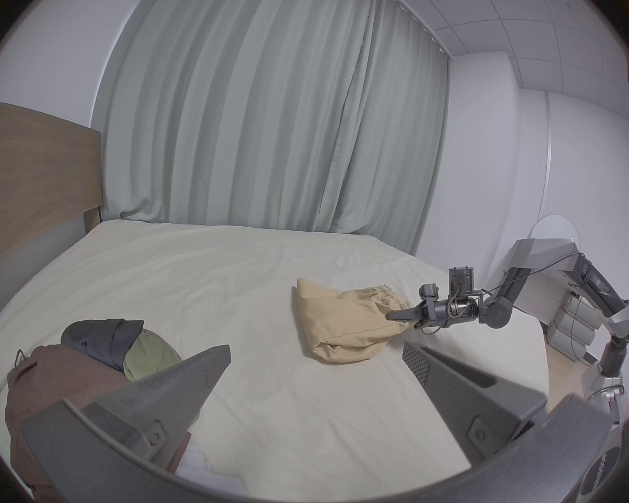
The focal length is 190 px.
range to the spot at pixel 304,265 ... 0.71 m.
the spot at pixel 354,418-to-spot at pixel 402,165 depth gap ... 1.35 m.
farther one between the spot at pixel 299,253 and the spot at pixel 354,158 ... The spot at pixel 354,158.
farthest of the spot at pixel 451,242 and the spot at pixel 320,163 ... The spot at pixel 451,242.
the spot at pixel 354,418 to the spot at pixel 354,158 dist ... 1.47 m.
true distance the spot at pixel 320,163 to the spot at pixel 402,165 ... 0.88 m.
